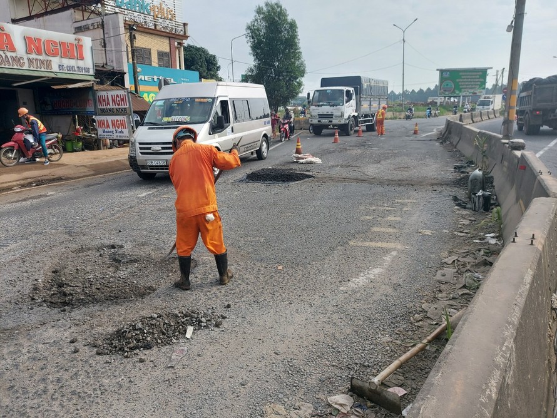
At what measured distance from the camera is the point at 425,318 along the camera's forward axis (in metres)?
3.77

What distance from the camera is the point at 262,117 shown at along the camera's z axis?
581 inches

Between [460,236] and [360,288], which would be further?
[460,236]

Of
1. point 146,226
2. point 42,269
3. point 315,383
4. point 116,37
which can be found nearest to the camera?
point 315,383

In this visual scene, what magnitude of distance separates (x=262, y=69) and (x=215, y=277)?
3505 centimetres

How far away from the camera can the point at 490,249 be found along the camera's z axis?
5289 millimetres

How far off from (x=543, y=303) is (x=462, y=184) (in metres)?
6.82

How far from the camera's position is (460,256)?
5188mm

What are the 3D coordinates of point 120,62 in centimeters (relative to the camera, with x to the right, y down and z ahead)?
(-708, -655, 1945)

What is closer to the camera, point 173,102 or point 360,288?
point 360,288

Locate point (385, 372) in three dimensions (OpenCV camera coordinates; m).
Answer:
(0.71, 1.09, 2.88)

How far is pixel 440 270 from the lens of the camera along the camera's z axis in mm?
4844

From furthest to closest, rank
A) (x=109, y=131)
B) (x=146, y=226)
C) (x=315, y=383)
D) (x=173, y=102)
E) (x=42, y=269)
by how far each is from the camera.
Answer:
(x=109, y=131), (x=173, y=102), (x=146, y=226), (x=42, y=269), (x=315, y=383)

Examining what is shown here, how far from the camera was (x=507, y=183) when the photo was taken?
276 inches

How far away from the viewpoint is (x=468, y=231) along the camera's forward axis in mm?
6141

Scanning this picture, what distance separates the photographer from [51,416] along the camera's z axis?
8.75ft

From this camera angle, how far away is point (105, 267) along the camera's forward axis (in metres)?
5.09

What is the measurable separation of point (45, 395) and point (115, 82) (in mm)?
19200

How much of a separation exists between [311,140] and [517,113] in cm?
1129

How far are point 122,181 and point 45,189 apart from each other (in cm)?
177

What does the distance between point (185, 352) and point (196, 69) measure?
3777 cm

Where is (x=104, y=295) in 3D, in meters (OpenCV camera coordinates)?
(-1.76, 0.87, 4.38)

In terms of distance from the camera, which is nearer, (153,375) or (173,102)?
(153,375)
